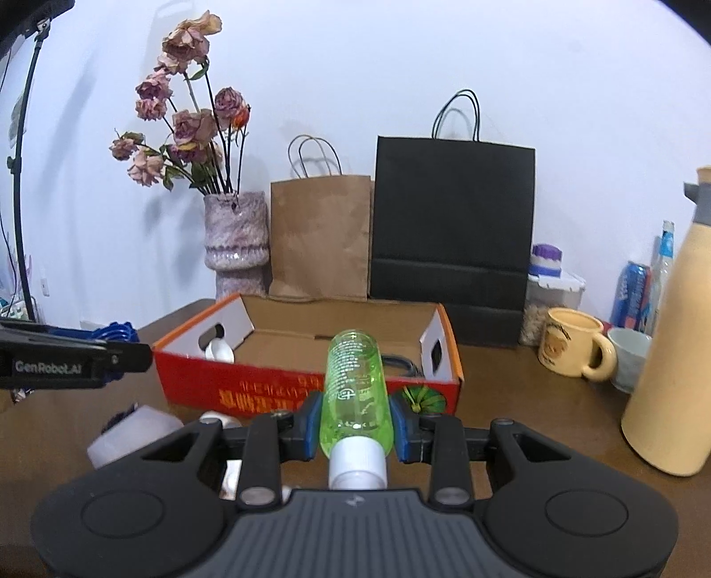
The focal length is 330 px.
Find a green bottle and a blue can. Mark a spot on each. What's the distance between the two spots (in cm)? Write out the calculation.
Green bottle: at (356, 406), depth ≈ 12.1 cm
Blue can: at (633, 279), depth ≈ 46.8 cm
Difference across the image ≈ 54.5 cm
Depth difference = 46.8 − 12.1 = 34.7 cm
Distance = √(difference across the image² + depth difference²) = √(54.5² + 34.7²) = 64.6 cm
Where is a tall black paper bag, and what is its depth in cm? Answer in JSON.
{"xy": [453, 207], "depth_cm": 46.8}
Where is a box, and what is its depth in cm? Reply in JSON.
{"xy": [280, 340], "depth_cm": 52.4}
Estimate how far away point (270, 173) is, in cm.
62.9
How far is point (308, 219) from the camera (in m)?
0.584
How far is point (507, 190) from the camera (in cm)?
43.4
